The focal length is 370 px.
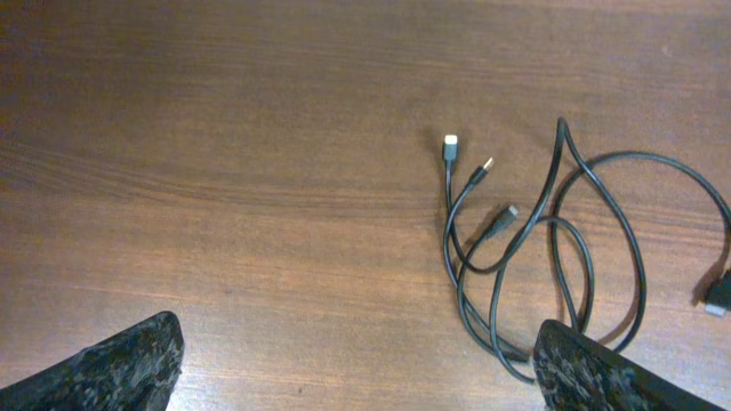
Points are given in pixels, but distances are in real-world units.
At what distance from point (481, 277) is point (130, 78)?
469mm

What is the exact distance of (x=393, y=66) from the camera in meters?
0.436

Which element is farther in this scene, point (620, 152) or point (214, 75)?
point (214, 75)

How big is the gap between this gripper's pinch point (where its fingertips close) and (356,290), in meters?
0.302

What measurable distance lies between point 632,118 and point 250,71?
44.4cm

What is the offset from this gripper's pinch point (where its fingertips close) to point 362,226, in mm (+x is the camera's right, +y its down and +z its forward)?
(-3, -11, 308)

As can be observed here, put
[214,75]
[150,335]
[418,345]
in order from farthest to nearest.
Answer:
[214,75] > [418,345] > [150,335]

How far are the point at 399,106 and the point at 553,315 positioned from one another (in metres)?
0.280

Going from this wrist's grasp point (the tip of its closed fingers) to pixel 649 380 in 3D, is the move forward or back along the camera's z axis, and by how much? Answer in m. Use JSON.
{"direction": "back", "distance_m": 0.031}

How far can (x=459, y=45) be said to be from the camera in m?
0.438

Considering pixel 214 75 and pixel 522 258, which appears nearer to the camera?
pixel 522 258

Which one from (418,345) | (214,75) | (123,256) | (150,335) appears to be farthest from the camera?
(214,75)

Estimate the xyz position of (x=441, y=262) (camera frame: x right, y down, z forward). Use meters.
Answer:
(0.080, 0.059, 0.394)

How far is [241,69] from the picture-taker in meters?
0.441

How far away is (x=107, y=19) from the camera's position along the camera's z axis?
458mm

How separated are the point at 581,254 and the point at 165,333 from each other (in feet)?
1.353

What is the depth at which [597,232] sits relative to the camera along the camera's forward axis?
0.395 m

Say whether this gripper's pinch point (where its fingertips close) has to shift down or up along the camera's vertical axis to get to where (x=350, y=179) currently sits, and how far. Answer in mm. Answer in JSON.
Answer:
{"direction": "up", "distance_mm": 63}

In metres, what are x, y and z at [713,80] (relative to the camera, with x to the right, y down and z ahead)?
(0.398, -0.144, 0.421)

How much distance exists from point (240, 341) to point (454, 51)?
0.404 metres

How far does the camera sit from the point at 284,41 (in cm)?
44.6

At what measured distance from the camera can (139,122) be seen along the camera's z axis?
43.2 cm

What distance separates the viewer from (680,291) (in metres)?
0.382

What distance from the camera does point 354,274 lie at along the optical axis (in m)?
0.395

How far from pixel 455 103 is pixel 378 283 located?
0.221 metres

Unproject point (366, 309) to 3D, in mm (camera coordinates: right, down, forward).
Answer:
(0, 109, 388)
